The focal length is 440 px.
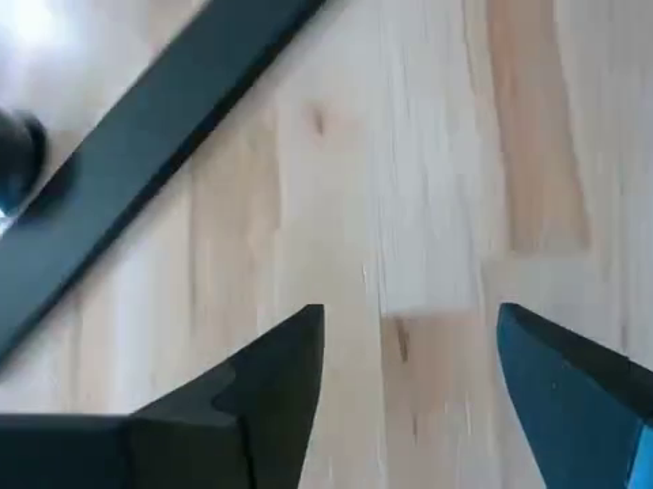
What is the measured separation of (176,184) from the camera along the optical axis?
0.752ft

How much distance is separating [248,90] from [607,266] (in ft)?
0.603

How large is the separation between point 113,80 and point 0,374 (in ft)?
0.541

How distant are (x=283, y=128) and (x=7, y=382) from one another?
190mm

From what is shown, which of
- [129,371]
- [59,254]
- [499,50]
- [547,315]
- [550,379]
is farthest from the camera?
[59,254]

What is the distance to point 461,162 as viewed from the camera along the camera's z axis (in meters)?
0.187

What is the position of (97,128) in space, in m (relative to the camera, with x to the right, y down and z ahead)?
(-0.122, -0.062, 0.247)

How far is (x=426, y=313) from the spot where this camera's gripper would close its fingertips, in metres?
0.075

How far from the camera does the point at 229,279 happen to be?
0.210m

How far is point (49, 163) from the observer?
10.11 inches

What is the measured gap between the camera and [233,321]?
20.5 centimetres

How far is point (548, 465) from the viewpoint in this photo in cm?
7.9

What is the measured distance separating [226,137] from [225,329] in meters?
0.094

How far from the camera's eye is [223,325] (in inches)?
8.12

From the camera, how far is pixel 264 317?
201 mm

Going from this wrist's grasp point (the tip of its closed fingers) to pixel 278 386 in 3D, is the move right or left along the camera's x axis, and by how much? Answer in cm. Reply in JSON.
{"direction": "left", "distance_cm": 2.8}

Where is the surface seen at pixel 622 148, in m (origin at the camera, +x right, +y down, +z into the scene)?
(0.120, -0.039, 0.167)

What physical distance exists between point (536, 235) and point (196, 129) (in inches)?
6.64

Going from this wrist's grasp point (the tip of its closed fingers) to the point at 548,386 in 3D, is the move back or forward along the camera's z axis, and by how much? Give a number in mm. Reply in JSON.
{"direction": "back", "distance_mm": 30}

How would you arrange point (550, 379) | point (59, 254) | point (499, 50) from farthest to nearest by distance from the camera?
point (59, 254)
point (499, 50)
point (550, 379)

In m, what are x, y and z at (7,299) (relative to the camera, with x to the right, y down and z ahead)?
(-0.164, 0.029, 0.243)

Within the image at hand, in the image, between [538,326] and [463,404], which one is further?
[463,404]

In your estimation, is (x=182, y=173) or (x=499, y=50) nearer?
(x=499, y=50)

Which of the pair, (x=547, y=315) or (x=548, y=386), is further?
(x=547, y=315)

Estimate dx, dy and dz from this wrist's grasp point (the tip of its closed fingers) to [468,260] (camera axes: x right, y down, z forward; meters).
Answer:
(0.038, -0.013, 0.070)

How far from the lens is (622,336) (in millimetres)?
155
